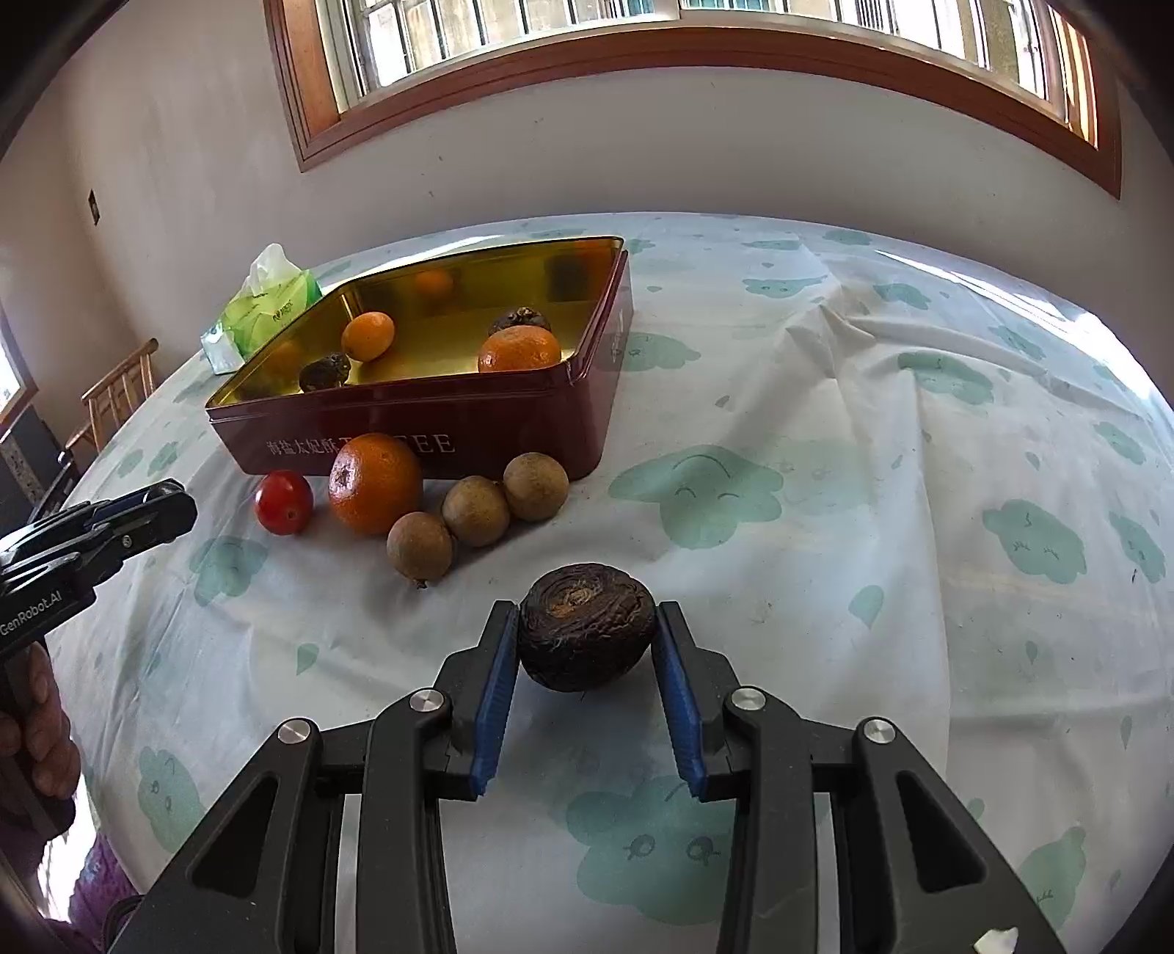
To decrease the gap between the tomato at (x=283, y=501) and the wrinkled dark fruit at (x=588, y=621) by moving only the tomato at (x=283, y=501), do I sweep it right or left in the image?
Answer:
right
With fake shallow focus locked on the nearest part of the scene, which of the tomato at (x=283, y=501) or the wrinkled dark fruit at (x=588, y=621) would look crisper?
Answer:
the wrinkled dark fruit
Suppose the robot is aiming for the tomato at (x=283, y=501) but is positioned above the wrinkled dark fruit at (x=588, y=621) by mistake. To fix this, should it move left or right?
Answer:
left
For which would a laser rangefinder at the camera measure a shorter light flight time: the tomato at (x=283, y=501) or the wrinkled dark fruit at (x=588, y=621)?
Answer:
the wrinkled dark fruit
